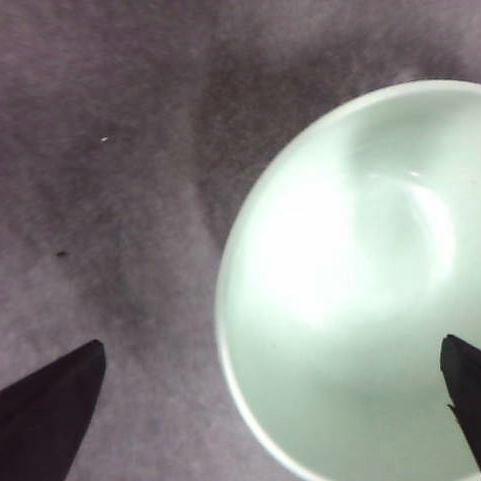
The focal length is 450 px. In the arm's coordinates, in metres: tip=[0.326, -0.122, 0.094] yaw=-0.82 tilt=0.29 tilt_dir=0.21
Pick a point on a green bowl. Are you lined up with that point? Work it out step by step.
Green bowl: pixel (422, 215)
Spot straight below the gripper: (258, 304)
Error right in the picture ≈ 0.074 m
Error up in the picture ≈ 0.031 m
Picture right, in the arm's axes = (cos(yaw), sin(yaw)) = (cos(-0.82), sin(-0.82)) = (0.682, -0.731)
Picture up, in the arm's axes = (-sin(yaw), cos(yaw)) = (0.731, 0.682)
Move = error right × picture right + error up × picture up = 0.074 × (0.682, -0.731) + 0.031 × (0.731, 0.682) = (0.073, -0.033) m
New position = tip + move = (0.326, -0.122) + (0.073, -0.033) = (0.399, -0.155) m
Length of the move = √(0.073² + (-0.033)²) = 0.080 m
Lined up (within 0.02 m)? 0.080 ≥ 0.02, so no
